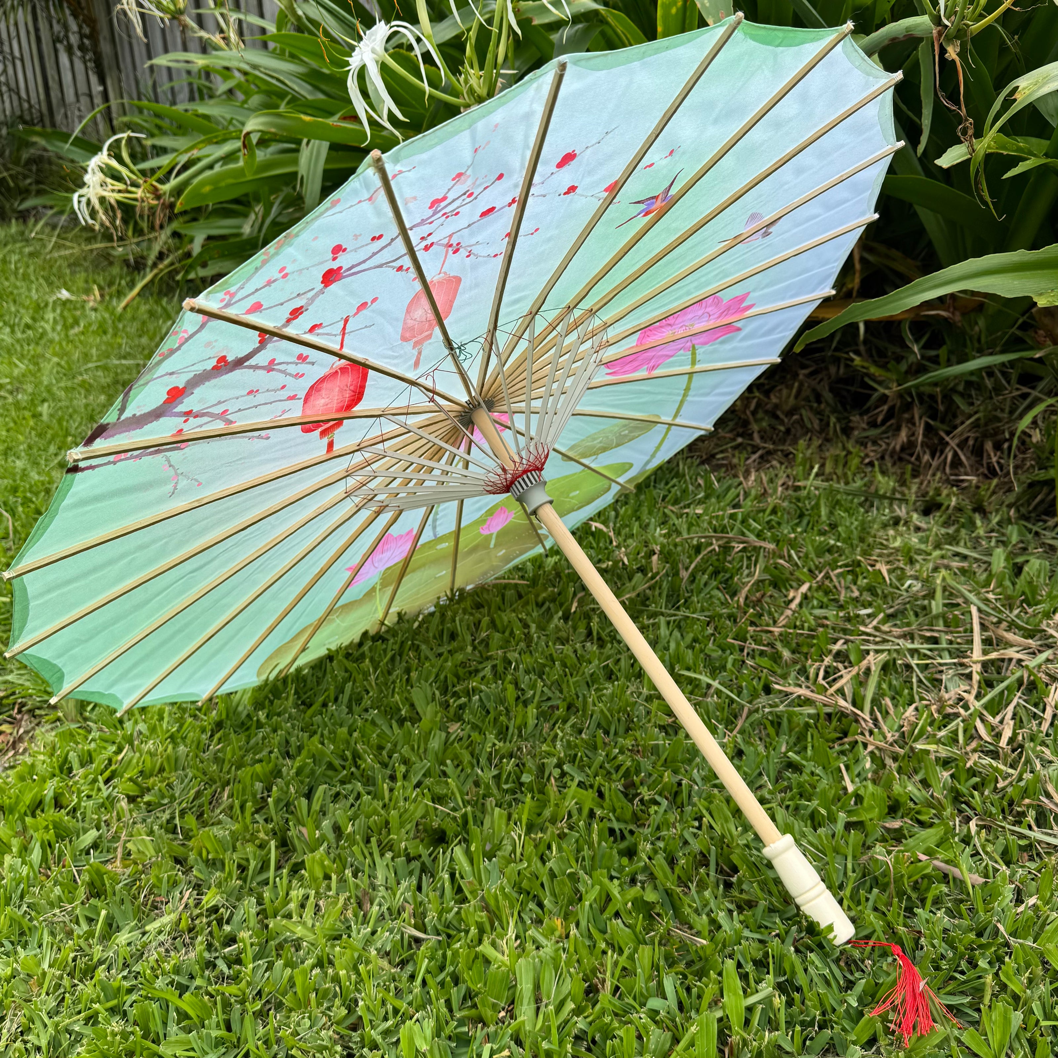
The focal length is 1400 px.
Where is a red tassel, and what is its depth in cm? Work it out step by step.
Pixel: (908, 997)
Edges: (877, 941), (927, 1034)
Apparent size = sqrt((927 - 877)**2 + (1034 - 941)**2) = 106 px
Actual size ~ 7.5 cm
Distance = focal length * actual size / apparent size = 1400 * 7.5 / 106 = 99.1 cm
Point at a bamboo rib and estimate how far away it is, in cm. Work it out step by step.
Pixel: (197, 506)
Edges: (3, 576), (400, 433)
Apparent size = sqrt((400 - 3)**2 + (576 - 433)**2) = 422 px
Actual size ~ 29.6 cm
Distance = focal length * actual size / apparent size = 1400 * 29.6 / 422 = 98.2 cm
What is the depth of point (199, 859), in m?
1.170
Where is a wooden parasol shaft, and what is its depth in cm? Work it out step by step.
Pixel: (639, 645)
Edges: (474, 411), (772, 842)
Apparent size = sqrt((772 - 474)**2 + (842 - 411)**2) = 524 px
Actual size ~ 39.2 cm
Distance = focal length * actual size / apparent size = 1400 * 39.2 / 524 = 104.7 cm
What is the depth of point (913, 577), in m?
1.425
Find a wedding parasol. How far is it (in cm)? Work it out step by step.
Pixel: (461, 371)
Edges: (30, 664), (893, 79)
Apparent size = sqrt((893 - 30)**2 + (664 - 79)**2) = 1043 px
Actual size ~ 76.8 cm
Distance = focal length * actual size / apparent size = 1400 * 76.8 / 1043 = 103.1 cm
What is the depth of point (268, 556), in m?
1.126
